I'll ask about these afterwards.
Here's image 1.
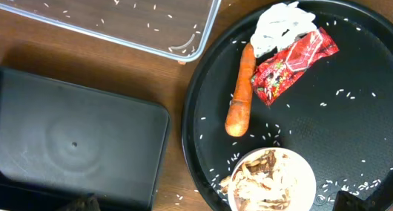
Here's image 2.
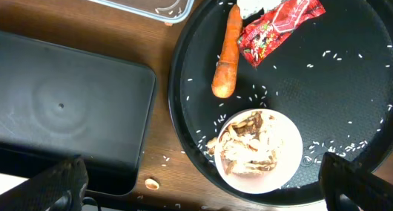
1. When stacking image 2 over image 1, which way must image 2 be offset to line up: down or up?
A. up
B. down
B. down
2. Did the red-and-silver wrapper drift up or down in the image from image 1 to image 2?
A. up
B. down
A. up
